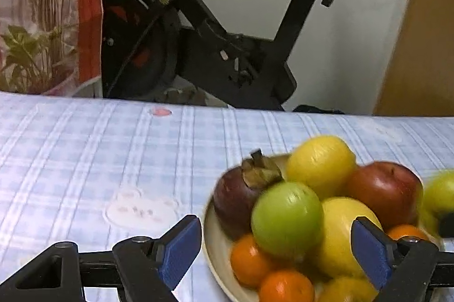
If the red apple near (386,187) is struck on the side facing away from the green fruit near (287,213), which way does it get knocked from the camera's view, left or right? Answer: left
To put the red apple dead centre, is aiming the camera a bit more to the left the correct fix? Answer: no
